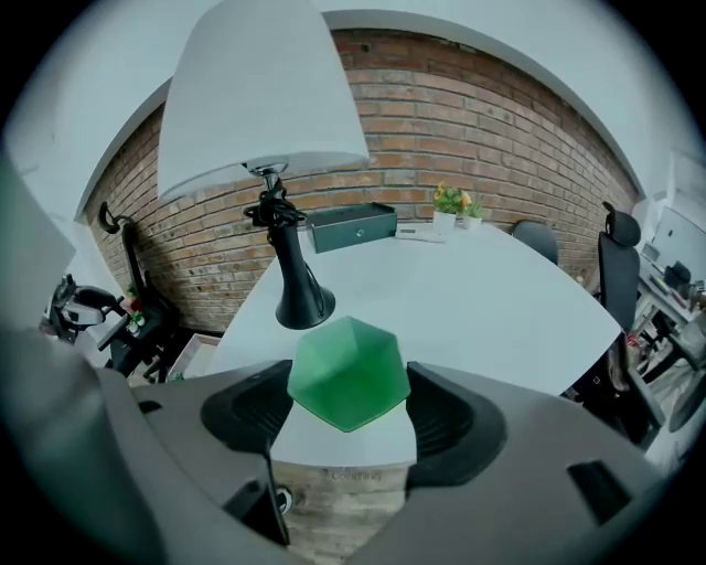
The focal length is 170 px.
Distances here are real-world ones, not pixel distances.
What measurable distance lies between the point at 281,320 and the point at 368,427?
0.18 metres

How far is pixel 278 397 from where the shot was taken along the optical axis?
0.227 ft

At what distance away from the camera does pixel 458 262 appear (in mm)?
346

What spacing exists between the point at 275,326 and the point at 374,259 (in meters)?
0.25

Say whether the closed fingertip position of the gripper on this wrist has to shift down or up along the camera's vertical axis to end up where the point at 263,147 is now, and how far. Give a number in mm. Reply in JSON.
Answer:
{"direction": "up", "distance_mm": 125}

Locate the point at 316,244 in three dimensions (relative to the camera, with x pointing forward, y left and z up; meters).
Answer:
(0.411, 0.086, 0.094)

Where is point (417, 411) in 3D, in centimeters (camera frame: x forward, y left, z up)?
(6.8, -3.4, -6.5)

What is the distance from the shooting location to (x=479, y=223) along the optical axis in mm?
487

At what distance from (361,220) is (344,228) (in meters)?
0.05

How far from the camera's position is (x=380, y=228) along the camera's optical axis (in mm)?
452

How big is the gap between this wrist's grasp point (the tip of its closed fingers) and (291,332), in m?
0.14

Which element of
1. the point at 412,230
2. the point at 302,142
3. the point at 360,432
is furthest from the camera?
the point at 412,230

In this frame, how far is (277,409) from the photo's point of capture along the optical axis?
67mm

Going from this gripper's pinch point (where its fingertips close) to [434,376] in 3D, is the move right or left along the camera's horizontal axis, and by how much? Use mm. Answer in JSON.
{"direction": "right", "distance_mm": 44}

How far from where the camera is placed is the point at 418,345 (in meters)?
0.20

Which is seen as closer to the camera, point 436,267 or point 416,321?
point 416,321

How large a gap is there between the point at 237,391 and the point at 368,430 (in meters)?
0.14

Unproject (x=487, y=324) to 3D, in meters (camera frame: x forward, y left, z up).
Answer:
(0.203, -0.202, -0.064)

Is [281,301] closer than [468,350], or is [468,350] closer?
[468,350]

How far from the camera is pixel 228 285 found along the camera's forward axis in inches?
31.37

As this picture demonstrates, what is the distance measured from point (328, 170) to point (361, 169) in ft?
0.37

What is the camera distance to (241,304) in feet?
2.88

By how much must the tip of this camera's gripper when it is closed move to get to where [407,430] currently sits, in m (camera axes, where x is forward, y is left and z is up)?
(0.013, -0.060, -0.085)

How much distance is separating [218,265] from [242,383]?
0.93 m

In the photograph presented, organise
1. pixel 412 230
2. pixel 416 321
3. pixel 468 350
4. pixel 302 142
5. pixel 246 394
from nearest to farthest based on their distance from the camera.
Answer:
1. pixel 246 394
2. pixel 302 142
3. pixel 468 350
4. pixel 416 321
5. pixel 412 230

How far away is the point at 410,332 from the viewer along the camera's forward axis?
0.21m

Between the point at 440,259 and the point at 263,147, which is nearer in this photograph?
the point at 263,147
